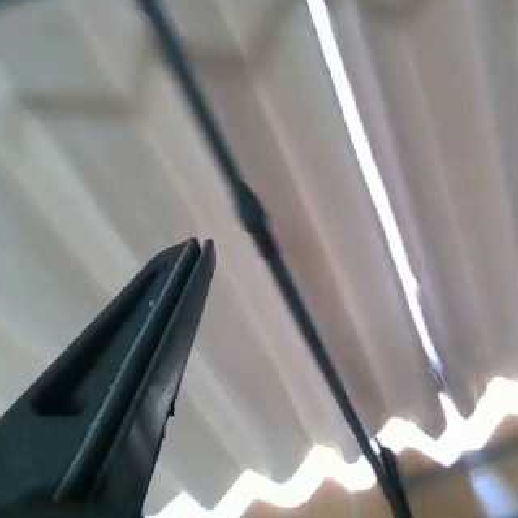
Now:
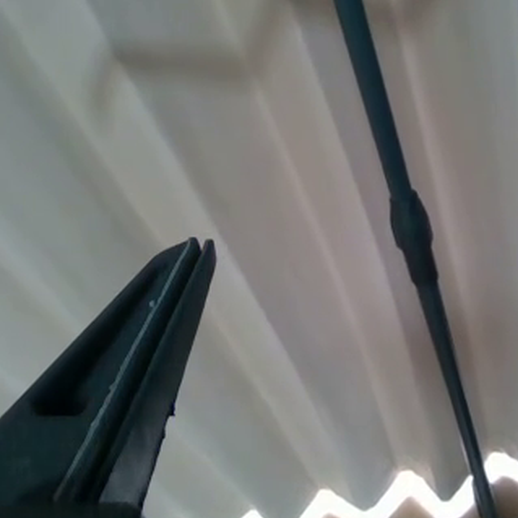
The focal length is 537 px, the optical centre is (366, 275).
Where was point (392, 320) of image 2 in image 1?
[277, 304]
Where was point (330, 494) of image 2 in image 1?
[252, 474]
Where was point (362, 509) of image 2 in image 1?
[281, 482]
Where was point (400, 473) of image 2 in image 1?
[313, 448]
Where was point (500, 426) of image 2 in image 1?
[396, 397]
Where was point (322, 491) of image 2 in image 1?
[245, 472]
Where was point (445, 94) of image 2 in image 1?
[290, 119]
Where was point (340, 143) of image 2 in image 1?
[208, 159]
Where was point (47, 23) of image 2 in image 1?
out of view
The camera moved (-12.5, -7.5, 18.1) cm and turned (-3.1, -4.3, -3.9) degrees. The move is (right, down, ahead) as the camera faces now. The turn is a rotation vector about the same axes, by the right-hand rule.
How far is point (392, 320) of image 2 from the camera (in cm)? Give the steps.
In image 1: (277, 304)
Lens distortion: small
Without the rotation = (277, 304) rotated by (3.1, 4.3, 3.9) degrees = (317, 270)
Disparity in x = 317 − 392 = -75 px
Pixels from centre = 317 − 366 = -49 px
Depth = (focal length × move right − pixels from centre × move ahead) ÷ disparity = (537 × (-12.5) − (-49) × 18.1) ÷ (-75) = (-6712.5 − (-886.9)) ÷ (-75) = -5825.6 ÷ (-75) = 77.7 cm
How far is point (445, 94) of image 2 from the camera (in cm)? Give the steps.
In image 1: (290, 119)
Lens distortion: small
Without the rotation = (290, 119) rotated by (3.1, 4.3, 3.9) degrees = (342, 85)
Disparity in x = 342 − 445 = -103 px
Pixels from centre = 342 − 366 = -24 px
Depth = (focal length × move right − pixels from centre × move ahead) ÷ disparity = (537 × (-12.5) − (-24) × 18.1) ÷ (-103) = (-6712.5 − (-434.4)) ÷ (-103) = -6278.1 ÷ (-103) = 61.0 cm
